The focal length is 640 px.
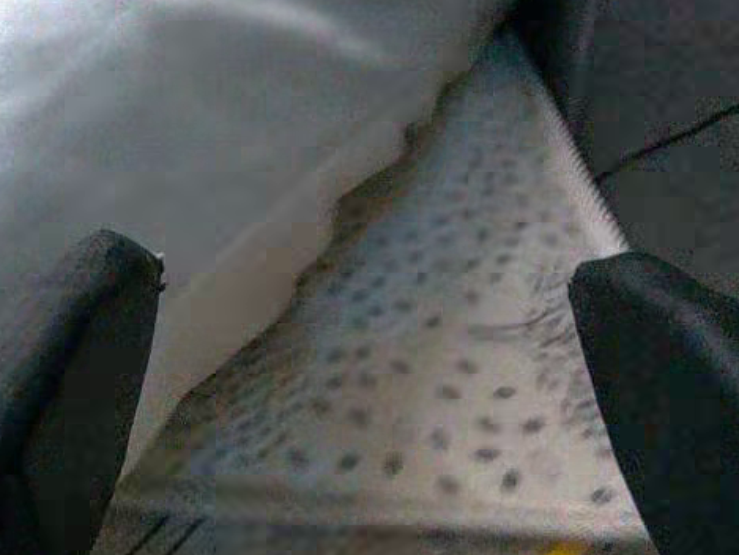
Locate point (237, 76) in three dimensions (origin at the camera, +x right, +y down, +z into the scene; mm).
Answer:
(-32, -49, 153)

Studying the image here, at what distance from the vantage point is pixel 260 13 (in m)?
0.163

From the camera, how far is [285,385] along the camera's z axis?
239 mm

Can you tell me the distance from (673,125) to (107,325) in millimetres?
305

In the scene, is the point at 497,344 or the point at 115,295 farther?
the point at 497,344

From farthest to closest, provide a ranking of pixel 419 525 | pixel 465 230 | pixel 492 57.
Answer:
pixel 492 57 > pixel 465 230 > pixel 419 525

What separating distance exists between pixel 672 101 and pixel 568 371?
0.144m

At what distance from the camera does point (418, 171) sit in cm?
35.7

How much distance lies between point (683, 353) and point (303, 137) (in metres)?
0.127

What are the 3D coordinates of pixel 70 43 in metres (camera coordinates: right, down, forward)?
(-0.057, -0.045, 0.117)

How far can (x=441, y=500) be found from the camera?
0.714ft

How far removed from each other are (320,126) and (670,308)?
0.424ft

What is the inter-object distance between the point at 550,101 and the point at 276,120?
316 mm

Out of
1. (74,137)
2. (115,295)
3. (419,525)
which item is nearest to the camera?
(115,295)

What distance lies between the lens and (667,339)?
0.079 metres

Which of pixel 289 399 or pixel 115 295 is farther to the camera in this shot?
pixel 289 399

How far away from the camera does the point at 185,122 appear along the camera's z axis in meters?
0.137

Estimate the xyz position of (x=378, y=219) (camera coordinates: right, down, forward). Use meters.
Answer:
(0.004, -0.029, 0.322)

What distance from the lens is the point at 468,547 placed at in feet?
0.708

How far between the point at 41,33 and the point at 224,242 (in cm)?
6.0

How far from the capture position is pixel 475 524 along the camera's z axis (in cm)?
21.6

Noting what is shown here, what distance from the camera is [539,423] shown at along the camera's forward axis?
0.820ft
